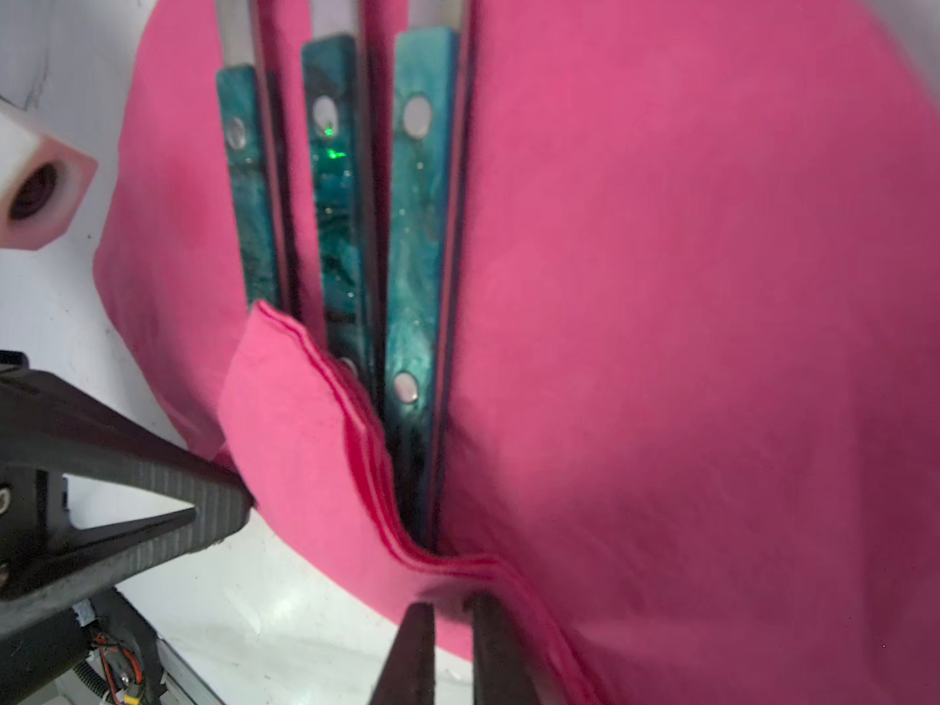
The left-right offset of the teal-handled knife near <426, 97> with respect to the end effector is 0.002 m left.
